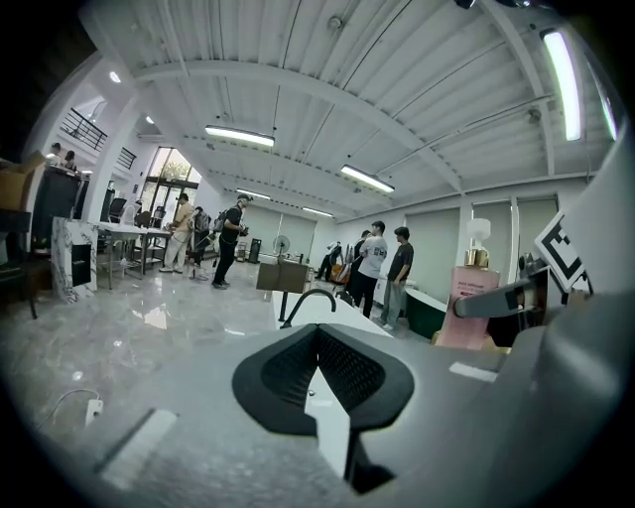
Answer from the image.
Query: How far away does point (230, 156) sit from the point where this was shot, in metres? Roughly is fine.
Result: 3.02 m
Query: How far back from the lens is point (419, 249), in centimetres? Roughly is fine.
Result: 319 cm
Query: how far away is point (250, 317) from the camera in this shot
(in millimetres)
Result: 1781 mm
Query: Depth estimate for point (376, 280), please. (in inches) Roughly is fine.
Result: 90 in
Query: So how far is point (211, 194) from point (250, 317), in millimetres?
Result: 5347 mm
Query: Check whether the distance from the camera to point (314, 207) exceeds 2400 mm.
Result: yes
